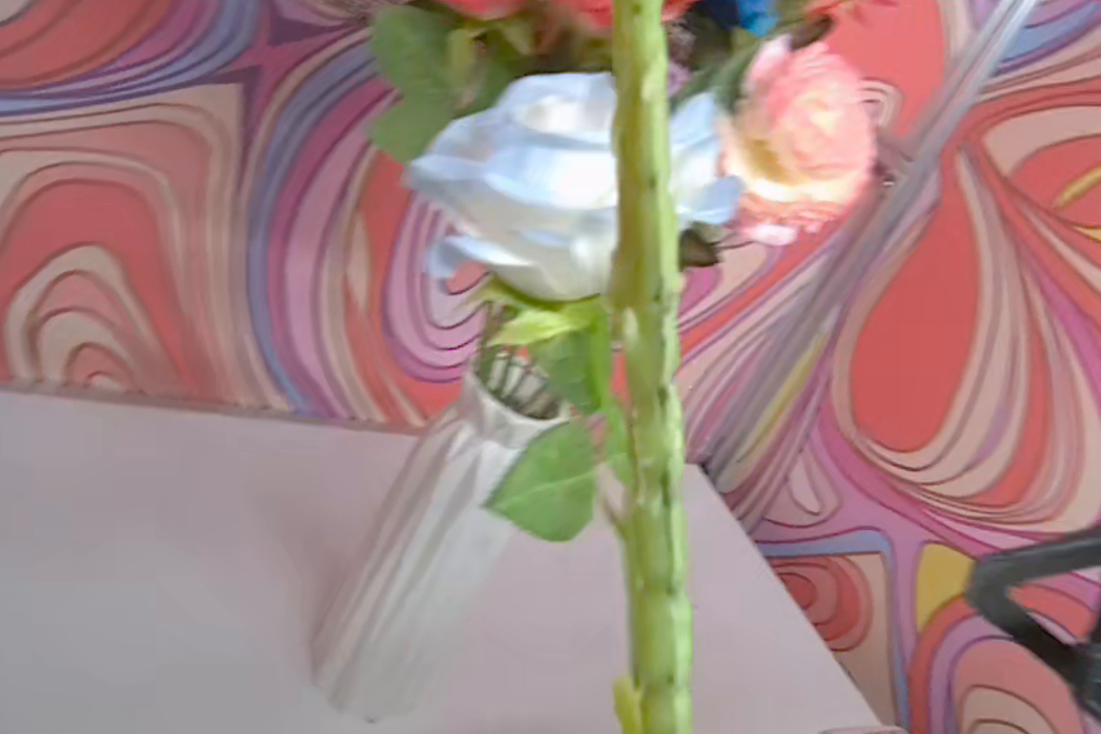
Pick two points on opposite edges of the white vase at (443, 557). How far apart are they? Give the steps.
Actual span ≈ 7.6 cm
Edge pixels: (376, 522), (486, 580)
Span in pixels = √((486 − 376)² + (580 − 522)²) = 124 px
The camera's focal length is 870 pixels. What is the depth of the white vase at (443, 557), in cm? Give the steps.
Depth = focal length × actual span / span in pixels = 870 × 7.6 / 124 = 53.3 cm
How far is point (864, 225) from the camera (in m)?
1.06
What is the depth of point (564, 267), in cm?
22.6
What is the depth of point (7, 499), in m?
0.57
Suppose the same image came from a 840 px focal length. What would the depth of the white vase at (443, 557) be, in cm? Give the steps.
Depth = focal length × actual span / span in pixels = 840 × 7.6 / 124 = 51.5 cm
